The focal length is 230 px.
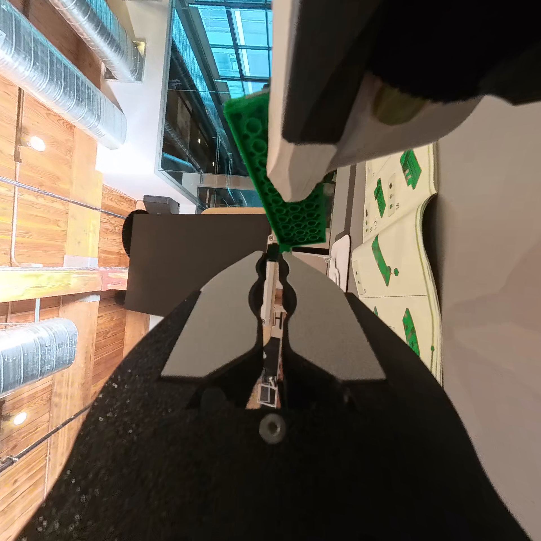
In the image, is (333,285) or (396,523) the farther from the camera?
(333,285)

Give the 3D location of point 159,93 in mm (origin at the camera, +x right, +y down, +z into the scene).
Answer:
(-1318, -2104, 2705)

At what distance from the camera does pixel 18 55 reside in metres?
1.617

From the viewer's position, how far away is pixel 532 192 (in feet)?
0.419

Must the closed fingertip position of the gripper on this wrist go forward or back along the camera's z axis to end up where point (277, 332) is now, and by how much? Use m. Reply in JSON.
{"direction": "forward", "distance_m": 3.495}

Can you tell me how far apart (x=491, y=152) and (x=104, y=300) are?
14.048 feet

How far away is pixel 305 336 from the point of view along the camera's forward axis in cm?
7.6

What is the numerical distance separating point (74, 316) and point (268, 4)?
17.675ft

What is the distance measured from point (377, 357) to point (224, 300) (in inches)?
2.26

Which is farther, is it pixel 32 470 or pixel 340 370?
pixel 32 470

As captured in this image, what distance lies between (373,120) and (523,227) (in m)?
0.139

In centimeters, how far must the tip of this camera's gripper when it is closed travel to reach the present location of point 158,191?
391.3

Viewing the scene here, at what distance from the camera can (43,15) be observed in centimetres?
234.2

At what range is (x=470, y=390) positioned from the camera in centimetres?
15.6

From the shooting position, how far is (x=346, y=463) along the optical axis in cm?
4.5

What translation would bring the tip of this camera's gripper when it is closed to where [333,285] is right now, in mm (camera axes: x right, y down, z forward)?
(28, 16, -44)

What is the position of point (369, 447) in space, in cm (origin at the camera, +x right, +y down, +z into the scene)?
(2.0, 3.7, 4.7)

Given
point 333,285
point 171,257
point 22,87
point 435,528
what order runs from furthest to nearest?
1. point 22,87
2. point 171,257
3. point 333,285
4. point 435,528

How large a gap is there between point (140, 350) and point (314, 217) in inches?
4.14

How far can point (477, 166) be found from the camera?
0.167 m

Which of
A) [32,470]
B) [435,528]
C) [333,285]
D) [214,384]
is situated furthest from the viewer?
[32,470]

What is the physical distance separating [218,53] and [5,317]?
5.495 metres

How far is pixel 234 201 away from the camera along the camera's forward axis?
4509 mm

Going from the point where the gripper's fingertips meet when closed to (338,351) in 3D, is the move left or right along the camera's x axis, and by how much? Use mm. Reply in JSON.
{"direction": "right", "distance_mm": 21}

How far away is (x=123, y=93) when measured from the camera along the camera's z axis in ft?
8.910

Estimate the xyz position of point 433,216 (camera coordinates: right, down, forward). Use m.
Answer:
(0.152, -0.050, 0.212)
